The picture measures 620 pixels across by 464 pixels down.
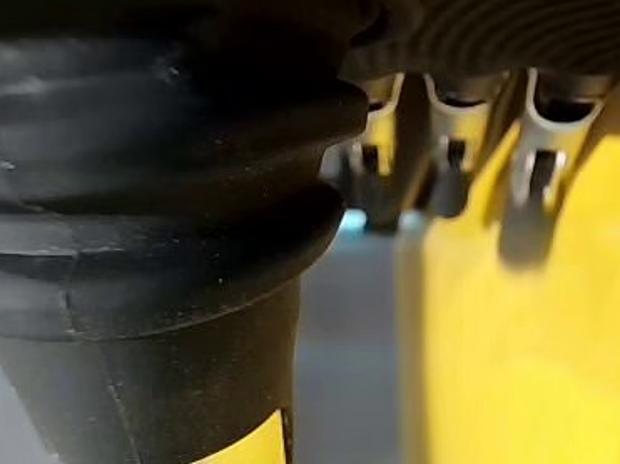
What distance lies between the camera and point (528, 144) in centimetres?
12.9

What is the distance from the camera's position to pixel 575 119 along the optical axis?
121 mm

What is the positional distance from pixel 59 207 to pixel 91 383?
0.088ft

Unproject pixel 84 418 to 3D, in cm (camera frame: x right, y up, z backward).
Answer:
(-3.2, -2.7, -7.7)

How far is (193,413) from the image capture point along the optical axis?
0.08 metres

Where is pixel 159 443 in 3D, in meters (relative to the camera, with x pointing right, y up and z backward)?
(-0.023, -0.033, -0.080)

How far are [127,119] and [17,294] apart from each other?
0.088 feet

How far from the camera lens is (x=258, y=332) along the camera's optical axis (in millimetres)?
79

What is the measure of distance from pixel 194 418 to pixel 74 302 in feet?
0.09

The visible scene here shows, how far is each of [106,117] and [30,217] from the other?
17 millimetres

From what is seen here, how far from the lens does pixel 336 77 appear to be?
7.3 cm

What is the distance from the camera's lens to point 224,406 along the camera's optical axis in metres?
0.08

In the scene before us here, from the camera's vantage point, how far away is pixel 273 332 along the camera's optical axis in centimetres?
8.1

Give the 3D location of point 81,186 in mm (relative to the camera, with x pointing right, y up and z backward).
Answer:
(-24, 5, -58)

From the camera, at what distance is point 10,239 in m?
0.07

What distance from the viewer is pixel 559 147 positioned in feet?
0.46

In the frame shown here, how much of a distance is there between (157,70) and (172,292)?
2.6 centimetres
